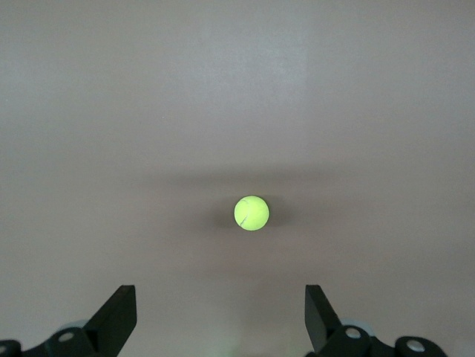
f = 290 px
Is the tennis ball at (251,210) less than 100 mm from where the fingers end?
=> No.
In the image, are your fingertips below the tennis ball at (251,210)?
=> Yes.
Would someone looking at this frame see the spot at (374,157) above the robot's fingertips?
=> Yes.
